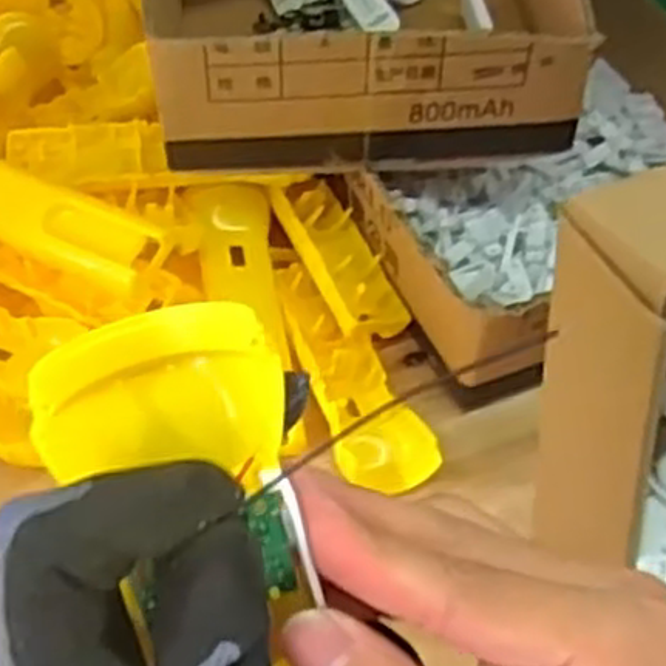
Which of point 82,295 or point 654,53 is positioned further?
point 654,53

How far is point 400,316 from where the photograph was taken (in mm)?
572

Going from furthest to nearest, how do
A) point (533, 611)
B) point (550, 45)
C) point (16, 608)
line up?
1. point (550, 45)
2. point (533, 611)
3. point (16, 608)

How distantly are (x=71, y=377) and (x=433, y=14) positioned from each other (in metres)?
0.493

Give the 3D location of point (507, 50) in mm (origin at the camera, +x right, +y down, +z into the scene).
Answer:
(80, -131, 501)

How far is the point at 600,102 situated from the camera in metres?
0.688

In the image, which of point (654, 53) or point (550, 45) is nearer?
point (550, 45)

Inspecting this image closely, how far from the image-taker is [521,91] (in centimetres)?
52.0

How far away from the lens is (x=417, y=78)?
508 mm

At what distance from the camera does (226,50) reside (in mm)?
488

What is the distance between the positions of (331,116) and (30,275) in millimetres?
175

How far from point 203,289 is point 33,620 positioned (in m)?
0.376

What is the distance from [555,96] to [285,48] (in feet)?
0.439

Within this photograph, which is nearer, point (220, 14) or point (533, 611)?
point (533, 611)

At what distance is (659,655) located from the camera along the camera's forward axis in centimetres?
21.8

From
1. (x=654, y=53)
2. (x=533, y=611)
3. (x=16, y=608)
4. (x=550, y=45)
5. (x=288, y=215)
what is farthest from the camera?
(x=654, y=53)

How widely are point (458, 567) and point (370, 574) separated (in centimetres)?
1.8

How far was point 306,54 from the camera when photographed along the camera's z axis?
49.4 cm

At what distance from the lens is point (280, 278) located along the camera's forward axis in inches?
23.02

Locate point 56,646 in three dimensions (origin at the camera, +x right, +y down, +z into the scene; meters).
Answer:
(-0.053, 0.060, 0.200)

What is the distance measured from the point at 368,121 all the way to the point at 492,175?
13.0 cm

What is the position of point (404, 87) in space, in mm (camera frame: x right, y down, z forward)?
(33, -117, 512)

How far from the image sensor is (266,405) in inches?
8.98
